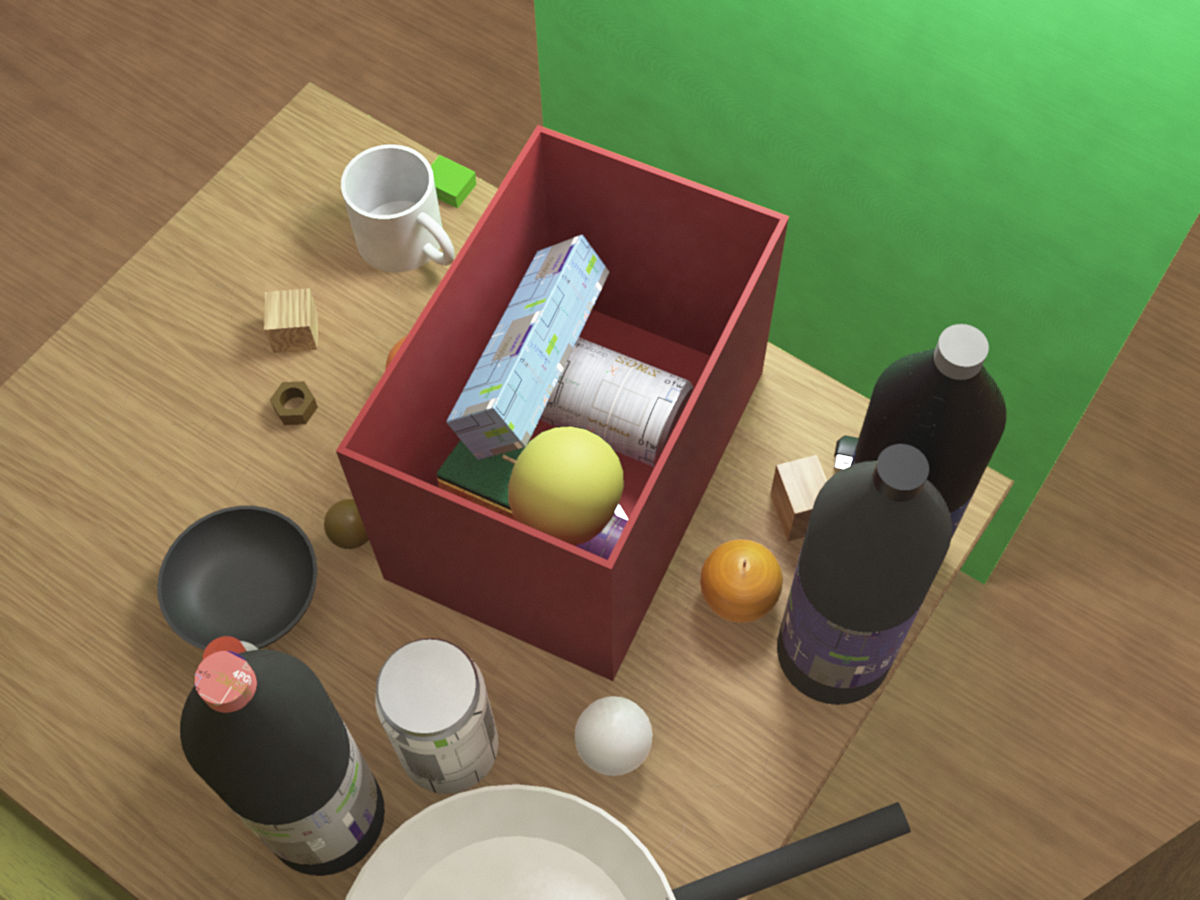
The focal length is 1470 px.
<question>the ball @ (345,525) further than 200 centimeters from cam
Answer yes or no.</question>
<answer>no</answer>
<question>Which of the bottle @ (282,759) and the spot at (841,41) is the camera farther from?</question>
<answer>the spot at (841,41)</answer>
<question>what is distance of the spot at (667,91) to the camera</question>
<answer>169.5 centimeters</answer>
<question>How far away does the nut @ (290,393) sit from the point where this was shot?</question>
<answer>122.9 centimeters</answer>
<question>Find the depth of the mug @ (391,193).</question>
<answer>131.4 centimeters</answer>
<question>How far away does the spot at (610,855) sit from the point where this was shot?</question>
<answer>103.9 centimeters</answer>
